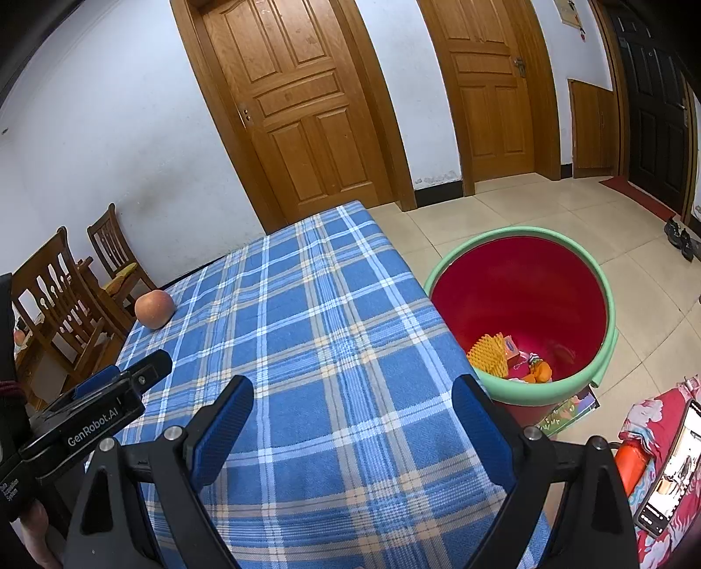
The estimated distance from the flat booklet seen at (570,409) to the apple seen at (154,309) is 75.6 cm.
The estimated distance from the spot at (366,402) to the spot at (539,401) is 15.4 cm.
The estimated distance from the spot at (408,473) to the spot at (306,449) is 8.0 cm.
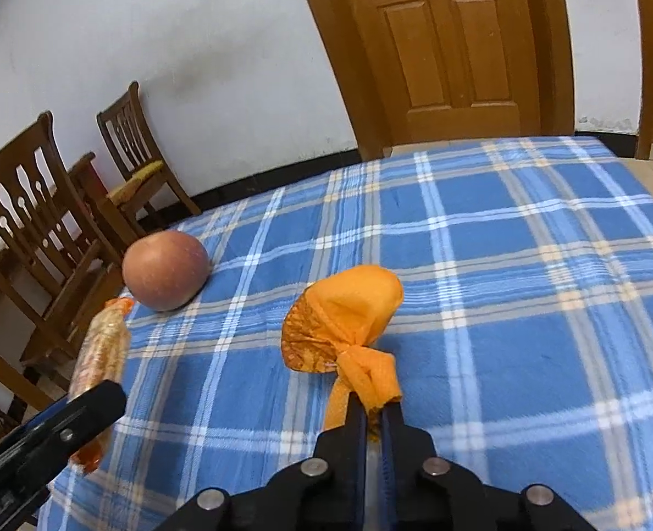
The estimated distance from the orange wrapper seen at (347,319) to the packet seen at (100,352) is 12.5 cm.
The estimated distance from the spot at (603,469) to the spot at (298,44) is 152.4 cm.
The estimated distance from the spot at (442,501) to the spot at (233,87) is 165.3 cm.
